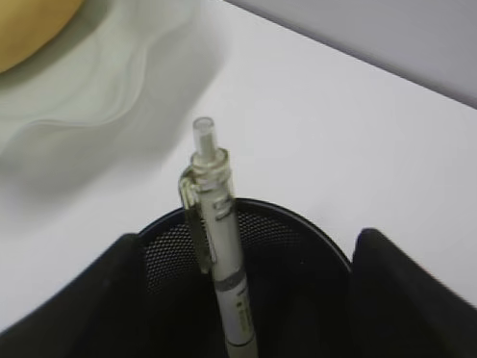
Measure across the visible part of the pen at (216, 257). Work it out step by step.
True size ≈ 1.4 cm
Endpoints: (198, 260), (242, 254)
Apparent size = √((242 − 198)² + (260 − 254)²) = 44 px
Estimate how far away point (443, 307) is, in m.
0.083
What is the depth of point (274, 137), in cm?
26.5
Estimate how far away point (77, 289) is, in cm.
9.0
